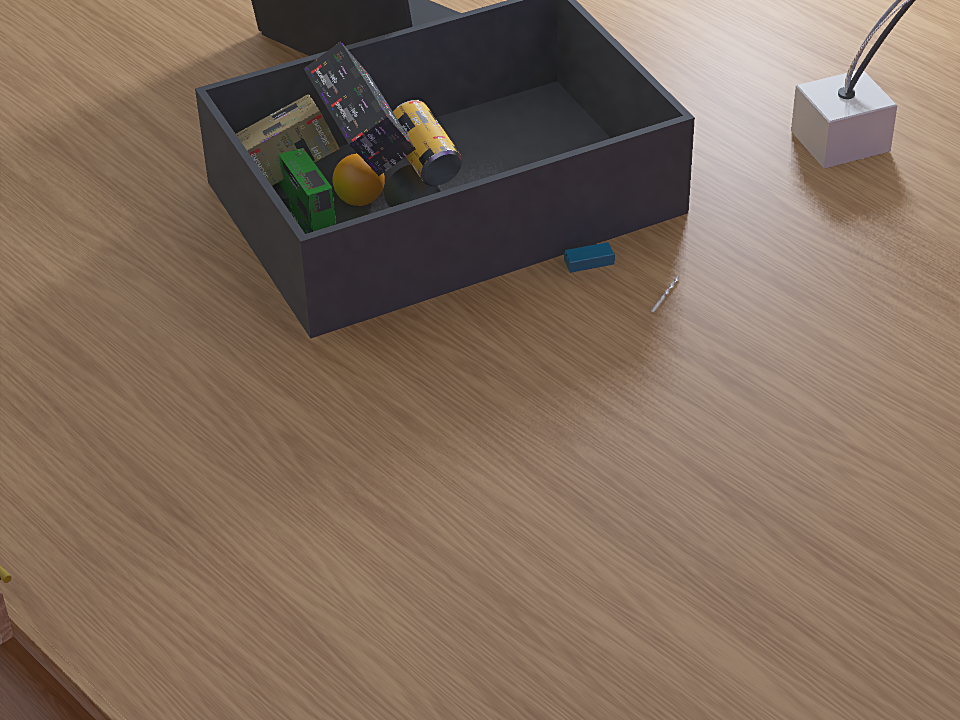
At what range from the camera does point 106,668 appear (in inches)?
89.48

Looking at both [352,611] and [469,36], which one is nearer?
[352,611]

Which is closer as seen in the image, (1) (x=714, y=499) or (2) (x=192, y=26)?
(1) (x=714, y=499)

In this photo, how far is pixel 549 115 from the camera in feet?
10.071

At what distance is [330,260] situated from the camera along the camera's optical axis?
2624 millimetres

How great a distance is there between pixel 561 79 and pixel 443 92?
7.96 inches

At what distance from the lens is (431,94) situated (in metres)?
3.039

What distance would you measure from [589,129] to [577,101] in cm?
7.4

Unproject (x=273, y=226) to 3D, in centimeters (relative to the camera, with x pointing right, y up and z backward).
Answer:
(-28.2, 18.2, -268.5)

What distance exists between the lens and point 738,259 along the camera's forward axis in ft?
9.196

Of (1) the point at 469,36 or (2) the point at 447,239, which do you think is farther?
(1) the point at 469,36

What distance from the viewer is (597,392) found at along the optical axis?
260.3 cm

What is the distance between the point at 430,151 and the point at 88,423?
617mm

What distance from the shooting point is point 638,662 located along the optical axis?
7.430 feet

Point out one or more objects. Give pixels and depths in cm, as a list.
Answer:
- block (589,257): 278.1 cm
- can (428,144): 279.0 cm

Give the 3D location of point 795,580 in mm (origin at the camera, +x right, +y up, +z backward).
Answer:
(377, -264, -2353)

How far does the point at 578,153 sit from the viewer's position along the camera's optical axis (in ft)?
8.900

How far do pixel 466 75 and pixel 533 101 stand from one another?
12.2cm
